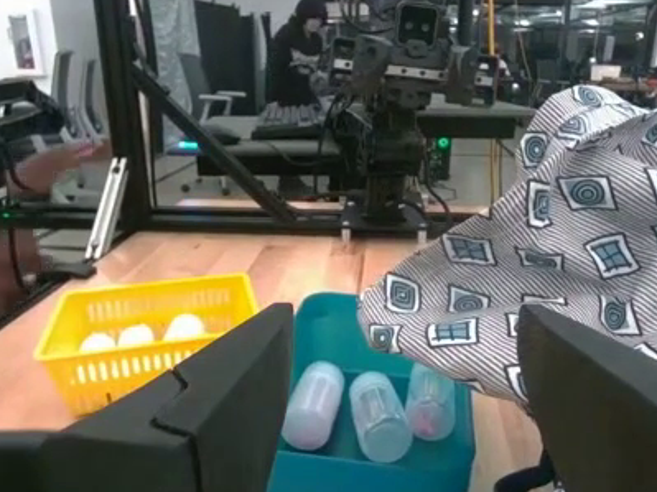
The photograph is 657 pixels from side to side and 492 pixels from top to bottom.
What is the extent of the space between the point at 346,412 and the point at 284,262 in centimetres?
31.2

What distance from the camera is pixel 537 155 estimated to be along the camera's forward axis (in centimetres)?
23.2

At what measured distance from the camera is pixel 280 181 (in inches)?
44.14

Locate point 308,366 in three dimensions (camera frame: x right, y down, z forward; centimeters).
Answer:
(-1.4, 9.3, 41.8)

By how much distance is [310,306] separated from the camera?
423 mm

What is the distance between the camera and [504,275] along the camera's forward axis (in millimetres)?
223

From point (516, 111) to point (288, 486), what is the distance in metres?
1.05

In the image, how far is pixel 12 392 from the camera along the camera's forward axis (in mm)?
431

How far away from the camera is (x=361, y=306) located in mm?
247

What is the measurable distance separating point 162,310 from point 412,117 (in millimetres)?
396

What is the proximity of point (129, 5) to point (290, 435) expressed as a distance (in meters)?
0.61

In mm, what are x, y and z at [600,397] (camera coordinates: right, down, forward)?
(40, 22, 76)

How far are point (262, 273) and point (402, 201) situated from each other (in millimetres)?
242

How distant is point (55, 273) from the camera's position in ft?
2.10

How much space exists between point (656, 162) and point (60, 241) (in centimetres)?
75.8

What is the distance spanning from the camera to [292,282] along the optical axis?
2.048 ft

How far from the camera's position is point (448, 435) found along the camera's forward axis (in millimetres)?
359

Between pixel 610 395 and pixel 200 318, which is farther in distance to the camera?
pixel 200 318

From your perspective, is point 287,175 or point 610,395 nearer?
point 610,395

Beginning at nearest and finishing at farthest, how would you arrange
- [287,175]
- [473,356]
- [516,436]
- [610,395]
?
[610,395] < [473,356] < [516,436] < [287,175]

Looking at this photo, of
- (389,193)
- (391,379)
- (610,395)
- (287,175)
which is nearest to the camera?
(610,395)

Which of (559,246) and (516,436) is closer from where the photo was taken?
(559,246)

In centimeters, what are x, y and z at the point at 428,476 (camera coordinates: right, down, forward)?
(4.8, 10.9, 25.3)
